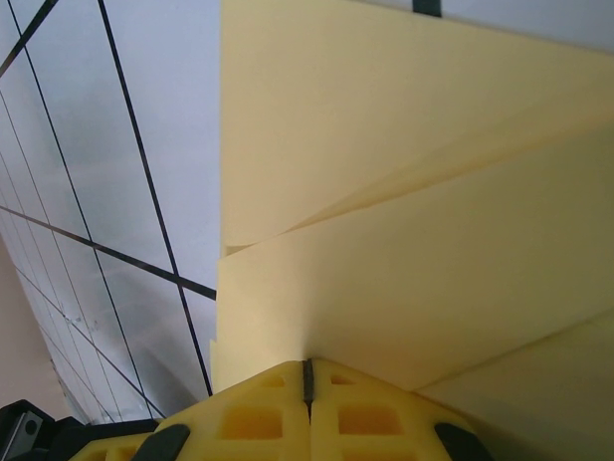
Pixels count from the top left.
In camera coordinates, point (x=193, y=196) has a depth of 10.9 cm.
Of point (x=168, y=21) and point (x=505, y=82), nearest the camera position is point (x=505, y=82).
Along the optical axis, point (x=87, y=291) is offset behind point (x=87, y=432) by 10.6 cm.
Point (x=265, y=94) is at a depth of 7.6 cm.
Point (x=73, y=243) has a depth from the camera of 24.1 cm.
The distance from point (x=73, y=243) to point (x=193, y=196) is 17.5 cm.
